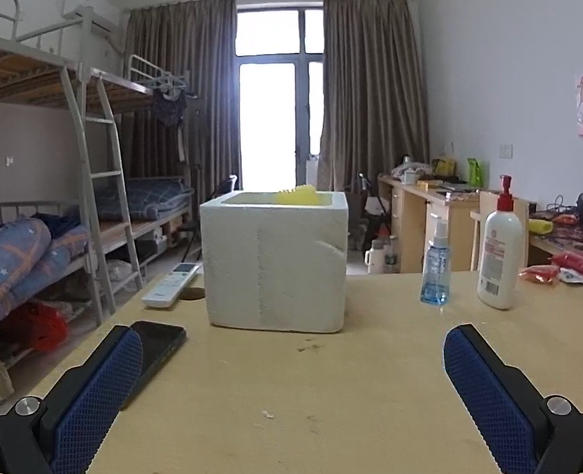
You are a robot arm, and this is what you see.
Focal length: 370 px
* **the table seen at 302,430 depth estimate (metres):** 0.28
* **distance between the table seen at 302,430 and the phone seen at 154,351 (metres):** 0.19
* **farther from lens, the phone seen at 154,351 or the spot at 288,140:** spot at 288,140
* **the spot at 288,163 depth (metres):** 3.94
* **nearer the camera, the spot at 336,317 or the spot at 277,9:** spot at 336,317
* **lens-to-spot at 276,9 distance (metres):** 3.58
